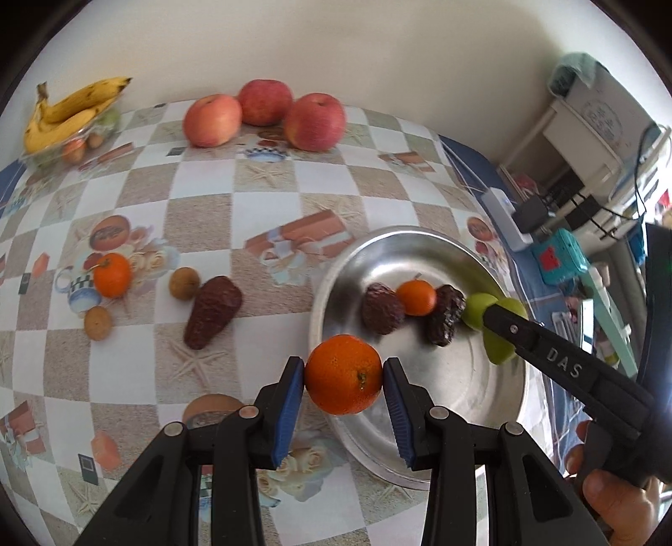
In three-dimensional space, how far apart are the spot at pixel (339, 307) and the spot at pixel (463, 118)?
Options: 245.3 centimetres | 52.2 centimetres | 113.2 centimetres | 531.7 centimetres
52.2 centimetres
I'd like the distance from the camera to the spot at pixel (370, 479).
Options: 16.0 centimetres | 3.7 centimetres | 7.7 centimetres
16.0 centimetres
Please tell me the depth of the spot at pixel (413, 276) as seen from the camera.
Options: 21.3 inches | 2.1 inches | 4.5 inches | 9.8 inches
9.8 inches
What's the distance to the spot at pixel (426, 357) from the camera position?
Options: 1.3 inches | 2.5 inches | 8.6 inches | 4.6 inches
8.6 inches
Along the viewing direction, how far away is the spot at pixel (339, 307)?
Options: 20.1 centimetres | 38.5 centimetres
20.1 centimetres
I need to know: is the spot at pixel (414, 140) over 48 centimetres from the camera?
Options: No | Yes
No
